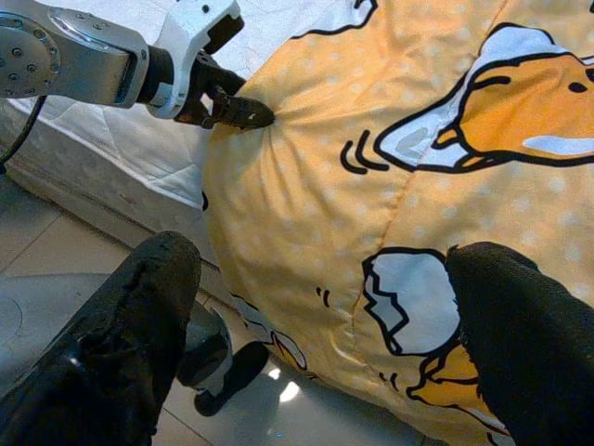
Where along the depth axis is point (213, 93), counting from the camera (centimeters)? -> It's 32.3 cm away.
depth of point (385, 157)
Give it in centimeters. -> That's 31.9 cm.
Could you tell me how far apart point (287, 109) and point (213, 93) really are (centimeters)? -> I get 7.8 cm.
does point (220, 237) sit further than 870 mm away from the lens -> No.
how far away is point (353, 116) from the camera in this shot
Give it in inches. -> Roughly 13.3 in.
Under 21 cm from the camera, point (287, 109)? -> No.
